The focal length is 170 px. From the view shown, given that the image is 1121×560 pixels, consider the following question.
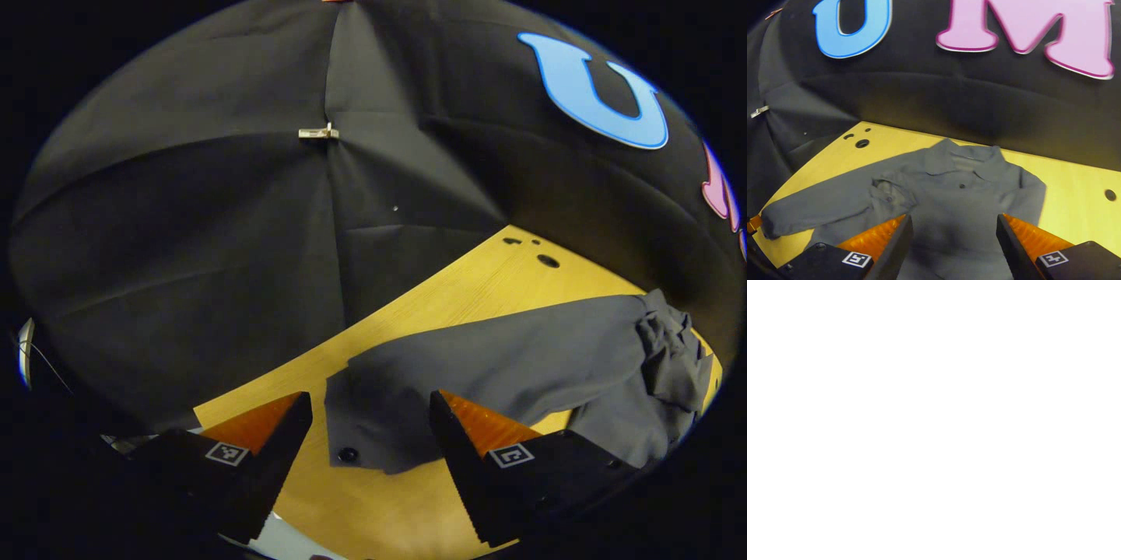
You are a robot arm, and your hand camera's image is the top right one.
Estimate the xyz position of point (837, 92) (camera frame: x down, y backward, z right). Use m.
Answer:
(-0.213, -0.575, -0.391)

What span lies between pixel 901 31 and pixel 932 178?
0.41 metres

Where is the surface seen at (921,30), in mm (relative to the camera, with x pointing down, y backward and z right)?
(-262, -288, -33)

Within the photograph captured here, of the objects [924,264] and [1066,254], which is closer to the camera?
[1066,254]

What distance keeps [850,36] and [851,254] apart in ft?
1.56

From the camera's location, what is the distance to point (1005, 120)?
1.345 ft

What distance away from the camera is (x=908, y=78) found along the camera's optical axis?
0.41m

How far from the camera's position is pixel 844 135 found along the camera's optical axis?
2.208 feet

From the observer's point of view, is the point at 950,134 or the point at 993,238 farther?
the point at 950,134

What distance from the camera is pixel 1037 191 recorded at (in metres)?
0.34

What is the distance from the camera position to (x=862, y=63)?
0.41 meters

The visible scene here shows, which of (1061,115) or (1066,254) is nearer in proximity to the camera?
(1066,254)

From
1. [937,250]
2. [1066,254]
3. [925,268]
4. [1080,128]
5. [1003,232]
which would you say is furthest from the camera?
[1080,128]

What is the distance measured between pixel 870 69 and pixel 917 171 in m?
0.35

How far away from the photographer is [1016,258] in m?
0.07

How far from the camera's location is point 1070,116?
1.005ft

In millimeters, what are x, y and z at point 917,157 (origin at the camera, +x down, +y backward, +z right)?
(58, -479, -49)

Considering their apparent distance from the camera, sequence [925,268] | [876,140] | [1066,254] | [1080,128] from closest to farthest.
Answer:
[1066,254] → [925,268] → [1080,128] → [876,140]

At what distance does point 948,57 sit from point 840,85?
1.403 ft

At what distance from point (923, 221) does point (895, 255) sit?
0.25 m

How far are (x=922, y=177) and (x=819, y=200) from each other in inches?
12.37

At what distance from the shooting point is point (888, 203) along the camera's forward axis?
0.34 meters

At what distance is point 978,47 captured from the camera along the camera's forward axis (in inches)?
10.98
